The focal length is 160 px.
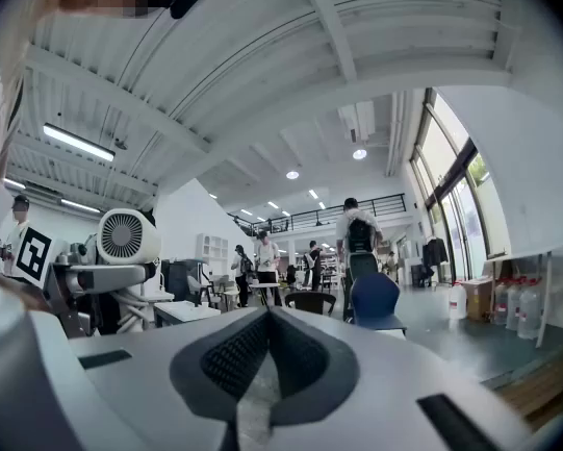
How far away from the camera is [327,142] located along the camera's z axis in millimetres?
6253

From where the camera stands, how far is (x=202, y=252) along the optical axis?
4.015m

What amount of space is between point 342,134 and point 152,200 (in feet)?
22.781

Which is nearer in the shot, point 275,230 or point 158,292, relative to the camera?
point 158,292

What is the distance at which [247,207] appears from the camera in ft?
29.040

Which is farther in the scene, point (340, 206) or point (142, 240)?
point (340, 206)

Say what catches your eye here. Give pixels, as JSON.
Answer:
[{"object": "dryer", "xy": [125, 236]}]

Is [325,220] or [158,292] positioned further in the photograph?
[325,220]

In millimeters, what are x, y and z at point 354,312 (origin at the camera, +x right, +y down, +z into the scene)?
(695, 818, 1294)

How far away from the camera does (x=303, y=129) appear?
572.7 cm

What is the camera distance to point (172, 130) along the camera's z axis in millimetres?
1508

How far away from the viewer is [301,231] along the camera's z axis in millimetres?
7415

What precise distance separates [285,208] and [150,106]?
767.1 centimetres

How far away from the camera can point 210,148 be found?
6.341 feet

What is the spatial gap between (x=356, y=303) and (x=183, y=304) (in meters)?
1.881

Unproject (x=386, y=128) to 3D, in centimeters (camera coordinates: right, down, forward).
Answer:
(407.5, -372.1, 490.1)

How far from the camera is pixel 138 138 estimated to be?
5.317 ft

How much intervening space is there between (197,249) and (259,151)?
5.034 m
